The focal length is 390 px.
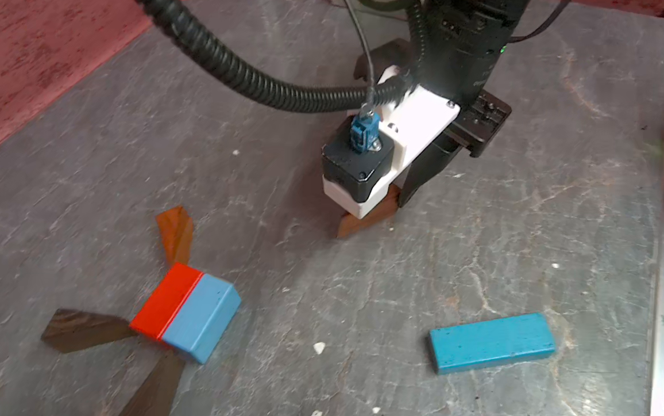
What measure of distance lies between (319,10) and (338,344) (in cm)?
50.8

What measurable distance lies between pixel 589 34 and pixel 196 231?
1.844 feet

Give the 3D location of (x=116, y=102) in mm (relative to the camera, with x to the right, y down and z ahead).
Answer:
(-277, -125, 532)

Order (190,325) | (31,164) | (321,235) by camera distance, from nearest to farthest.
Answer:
1. (190,325)
2. (321,235)
3. (31,164)

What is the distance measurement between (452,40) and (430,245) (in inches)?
6.89

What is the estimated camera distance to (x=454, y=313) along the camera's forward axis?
31.2cm

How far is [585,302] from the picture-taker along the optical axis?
30.5cm

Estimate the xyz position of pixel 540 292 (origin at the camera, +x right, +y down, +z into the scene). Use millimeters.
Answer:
(178, 67, 315)

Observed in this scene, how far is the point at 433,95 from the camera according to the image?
249 mm

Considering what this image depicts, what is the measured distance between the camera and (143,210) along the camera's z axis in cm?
41.4

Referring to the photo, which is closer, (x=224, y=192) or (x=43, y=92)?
(x=224, y=192)

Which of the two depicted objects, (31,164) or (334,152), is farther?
(31,164)

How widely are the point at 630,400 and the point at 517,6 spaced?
0.862ft

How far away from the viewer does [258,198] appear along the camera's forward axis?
0.41m

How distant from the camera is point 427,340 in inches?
11.80

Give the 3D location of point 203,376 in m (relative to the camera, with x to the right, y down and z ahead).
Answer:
(-0.100, 0.125, 0.302)

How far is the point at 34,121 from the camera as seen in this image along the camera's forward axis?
1.711ft

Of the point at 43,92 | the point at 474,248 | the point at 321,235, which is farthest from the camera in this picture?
the point at 43,92

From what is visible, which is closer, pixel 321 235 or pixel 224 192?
pixel 321 235

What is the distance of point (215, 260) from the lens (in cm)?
36.8

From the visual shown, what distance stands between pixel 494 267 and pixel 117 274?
1.133 feet

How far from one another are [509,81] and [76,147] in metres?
0.53

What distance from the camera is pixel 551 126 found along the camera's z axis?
0.43 m
